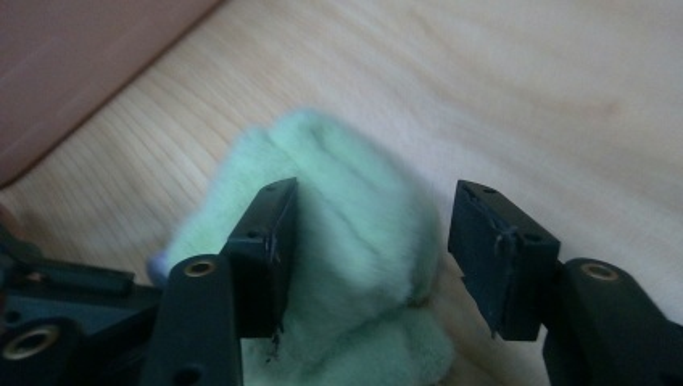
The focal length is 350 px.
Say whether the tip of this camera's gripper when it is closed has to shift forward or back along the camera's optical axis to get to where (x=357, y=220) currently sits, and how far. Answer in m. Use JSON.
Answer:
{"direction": "back", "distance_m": 0.020}

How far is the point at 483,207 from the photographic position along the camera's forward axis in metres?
0.084

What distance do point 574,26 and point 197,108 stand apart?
174mm

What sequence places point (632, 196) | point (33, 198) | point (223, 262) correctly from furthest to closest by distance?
point (33, 198), point (632, 196), point (223, 262)

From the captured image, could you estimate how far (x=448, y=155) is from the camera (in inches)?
5.30

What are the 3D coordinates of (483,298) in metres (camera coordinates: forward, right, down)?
(0.081, 0.033, 0.025)

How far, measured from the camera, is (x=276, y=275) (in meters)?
0.075

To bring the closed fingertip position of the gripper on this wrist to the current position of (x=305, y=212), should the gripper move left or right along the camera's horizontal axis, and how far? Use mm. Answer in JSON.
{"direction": "left", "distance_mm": 19}

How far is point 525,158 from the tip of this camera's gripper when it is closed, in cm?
6.3

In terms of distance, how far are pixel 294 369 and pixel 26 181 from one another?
0.191 m

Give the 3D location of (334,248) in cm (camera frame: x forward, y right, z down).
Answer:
(9.0, -0.2, 1.4)

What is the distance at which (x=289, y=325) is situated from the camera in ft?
0.276

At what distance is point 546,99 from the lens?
13.5 centimetres

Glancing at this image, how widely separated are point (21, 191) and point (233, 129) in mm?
120

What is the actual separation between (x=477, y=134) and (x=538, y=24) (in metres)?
0.061

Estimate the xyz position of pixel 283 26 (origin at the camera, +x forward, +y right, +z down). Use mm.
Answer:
(186, -31, -89)

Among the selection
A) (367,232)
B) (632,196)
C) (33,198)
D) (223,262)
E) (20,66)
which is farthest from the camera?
(33,198)

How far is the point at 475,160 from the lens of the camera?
13.1 cm

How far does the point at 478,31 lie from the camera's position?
0.155m

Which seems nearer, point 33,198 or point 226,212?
point 226,212

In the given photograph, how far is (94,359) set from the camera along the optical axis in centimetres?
6.0

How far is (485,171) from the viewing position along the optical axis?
12.9 cm

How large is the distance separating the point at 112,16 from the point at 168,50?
1.33 inches

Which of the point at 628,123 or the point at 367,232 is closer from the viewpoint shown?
the point at 367,232

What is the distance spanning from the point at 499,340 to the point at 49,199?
0.691 feet

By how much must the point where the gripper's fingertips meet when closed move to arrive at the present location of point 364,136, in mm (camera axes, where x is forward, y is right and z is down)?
(34, 1, -30)

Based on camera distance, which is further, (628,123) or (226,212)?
(628,123)
